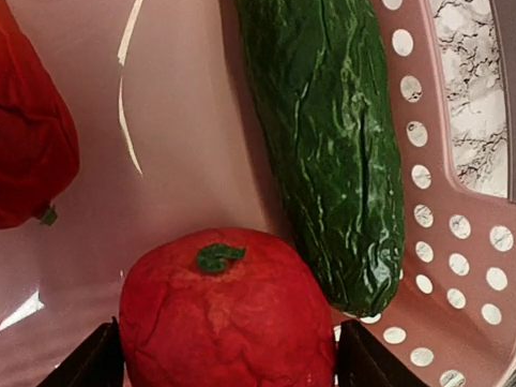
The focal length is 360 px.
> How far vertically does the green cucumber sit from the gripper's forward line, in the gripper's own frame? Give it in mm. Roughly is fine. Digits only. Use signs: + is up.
+60
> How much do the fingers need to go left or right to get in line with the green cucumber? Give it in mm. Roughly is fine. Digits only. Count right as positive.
+23
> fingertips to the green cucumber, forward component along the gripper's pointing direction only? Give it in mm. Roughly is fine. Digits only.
28
